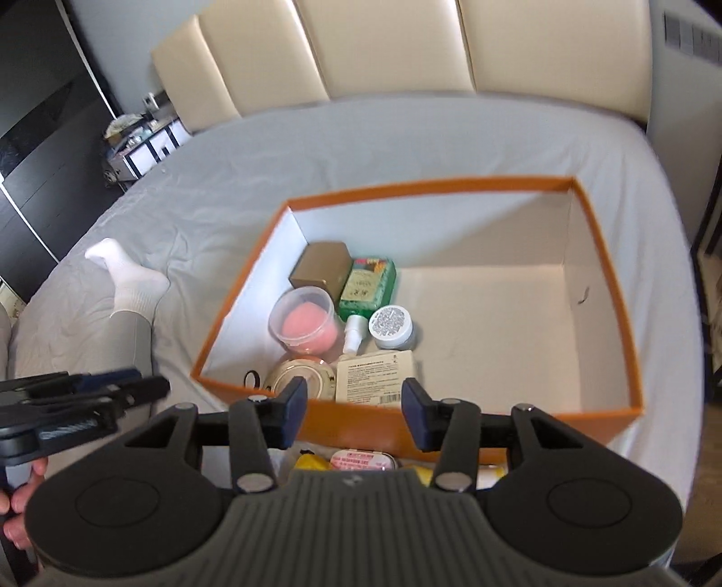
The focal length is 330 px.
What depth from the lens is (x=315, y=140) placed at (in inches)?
29.12

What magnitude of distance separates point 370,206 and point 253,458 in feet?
0.956

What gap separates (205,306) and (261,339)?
8.00 inches

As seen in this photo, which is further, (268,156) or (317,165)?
(268,156)

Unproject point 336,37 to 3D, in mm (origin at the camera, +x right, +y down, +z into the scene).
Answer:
(-49, -734, 730)

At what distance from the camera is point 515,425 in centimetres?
7.6

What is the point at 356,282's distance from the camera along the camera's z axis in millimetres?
351

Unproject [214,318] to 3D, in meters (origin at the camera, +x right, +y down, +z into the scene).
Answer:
(-0.191, 0.021, 0.436)

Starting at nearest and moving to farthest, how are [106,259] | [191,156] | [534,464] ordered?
[534,464], [106,259], [191,156]

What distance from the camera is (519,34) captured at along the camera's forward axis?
19.89 inches

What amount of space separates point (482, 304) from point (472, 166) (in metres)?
0.283

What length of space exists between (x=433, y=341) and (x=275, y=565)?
0.292m

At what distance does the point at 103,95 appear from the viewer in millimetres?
1467

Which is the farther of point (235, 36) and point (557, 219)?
point (235, 36)

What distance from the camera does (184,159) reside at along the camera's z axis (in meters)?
1.064

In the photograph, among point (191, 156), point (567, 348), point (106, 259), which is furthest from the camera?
point (191, 156)

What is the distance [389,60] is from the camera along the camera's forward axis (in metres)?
0.728

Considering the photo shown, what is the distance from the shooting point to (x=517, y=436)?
0.232 feet

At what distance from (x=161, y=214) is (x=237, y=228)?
377mm

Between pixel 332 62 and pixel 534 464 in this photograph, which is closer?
pixel 534 464

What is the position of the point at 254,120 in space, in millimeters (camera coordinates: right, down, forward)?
(-362, -657, 1065)

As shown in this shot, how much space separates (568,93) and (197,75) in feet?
4.339

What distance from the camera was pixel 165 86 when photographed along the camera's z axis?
1.175 meters
